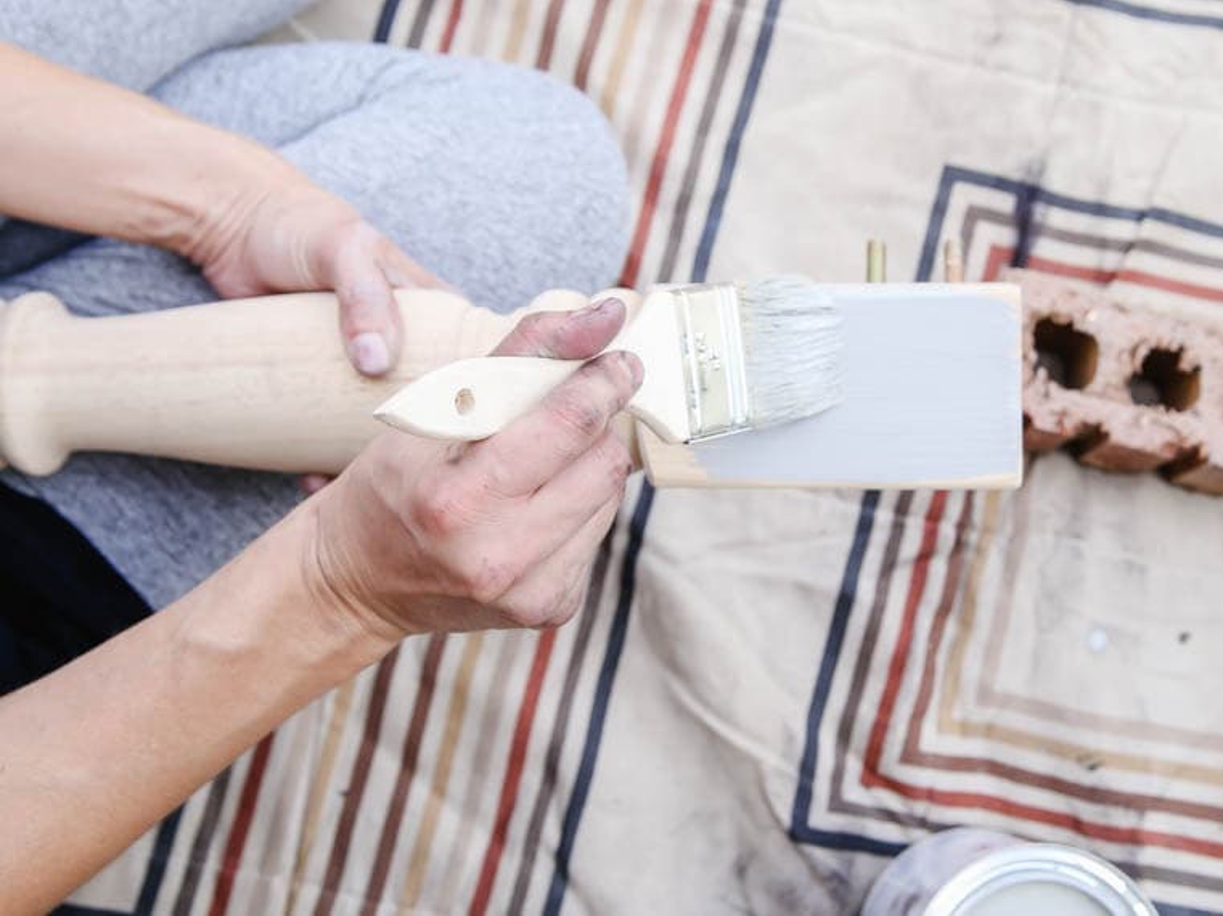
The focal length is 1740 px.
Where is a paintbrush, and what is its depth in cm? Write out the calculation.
Pixel: (680, 367)
Opposite edges: (375, 412), (841, 341)
Size in the image = sqrt((841 - 375)^2 + (412 - 341)^2) = 471 px
Actual size: about 15.7 cm
Depth = focal length * actual size / size in the image = 1740 * 15.7 / 471 = 58.0 cm
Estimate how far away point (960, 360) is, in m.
0.632
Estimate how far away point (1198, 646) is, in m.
0.831
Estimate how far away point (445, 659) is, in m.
0.819
